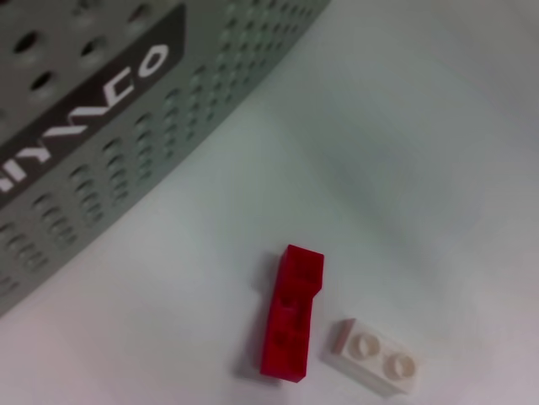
Q: width of the white two-stud block at 376,362 more than 4.1 centimetres? Reply YES or NO.
A: NO
Q: Right or left: which way would the white two-stud block at 376,362 need to move to be horizontally centred in the frame?
A: left
Q: if the fingers only open to 2.9 centimetres, is the long red block at 298,283 narrow enough for them? Reply YES or NO.
A: YES
Q: The white two-stud block at 376,362 is the goal: which vertical direction on screen gets the long red block at 298,283 there?
A: down
